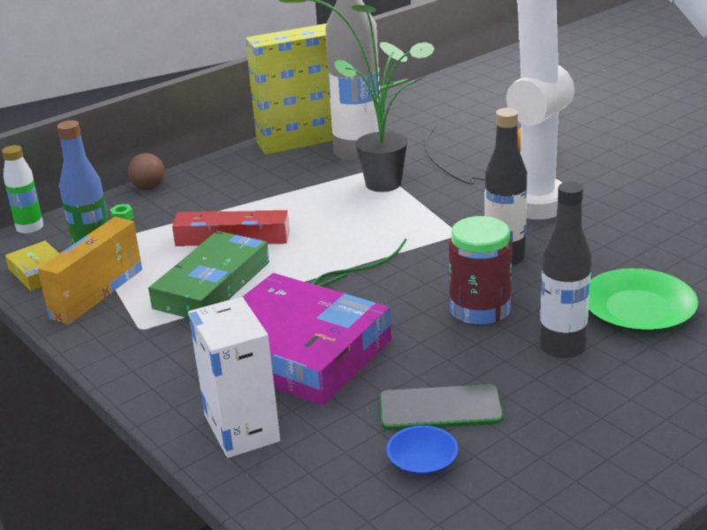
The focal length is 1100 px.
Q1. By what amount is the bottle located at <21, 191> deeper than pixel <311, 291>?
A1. About 0.9 ft

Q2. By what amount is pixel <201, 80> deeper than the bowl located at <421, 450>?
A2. About 2.6 ft

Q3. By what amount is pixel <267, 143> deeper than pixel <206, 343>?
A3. About 2.5 ft

